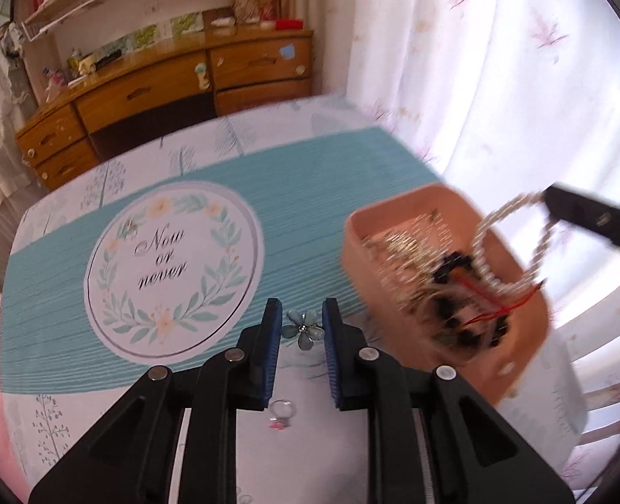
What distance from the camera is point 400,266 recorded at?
0.696 feet

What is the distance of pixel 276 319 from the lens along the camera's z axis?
11.2 centimetres

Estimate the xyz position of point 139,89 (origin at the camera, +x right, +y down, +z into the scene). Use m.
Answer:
(-0.544, -0.509, 0.556)

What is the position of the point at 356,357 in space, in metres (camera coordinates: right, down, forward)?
(0.016, 0.037, 0.082)

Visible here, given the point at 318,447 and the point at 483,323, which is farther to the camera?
the point at 483,323

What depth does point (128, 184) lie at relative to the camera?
273 mm

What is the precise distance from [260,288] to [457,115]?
477 mm

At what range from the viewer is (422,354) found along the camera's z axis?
0.463ft

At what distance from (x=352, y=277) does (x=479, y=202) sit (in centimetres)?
29.3

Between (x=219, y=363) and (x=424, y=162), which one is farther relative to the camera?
(x=424, y=162)

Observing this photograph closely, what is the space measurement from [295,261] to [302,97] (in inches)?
31.96

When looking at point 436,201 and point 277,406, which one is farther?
point 436,201

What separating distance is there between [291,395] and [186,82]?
34.10 inches

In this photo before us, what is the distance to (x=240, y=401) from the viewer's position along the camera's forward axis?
68 millimetres

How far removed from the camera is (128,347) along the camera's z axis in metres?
0.17

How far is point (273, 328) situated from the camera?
10.4 cm

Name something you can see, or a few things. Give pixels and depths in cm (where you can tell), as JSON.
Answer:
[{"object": "pink charm", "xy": [281, 410], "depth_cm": 15.3}, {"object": "pink tray", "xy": [392, 220], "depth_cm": 22.5}, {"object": "pale blue flower brooch", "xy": [303, 329], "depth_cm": 13.2}, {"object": "bracelet", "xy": [488, 265]}]

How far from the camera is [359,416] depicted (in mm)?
152
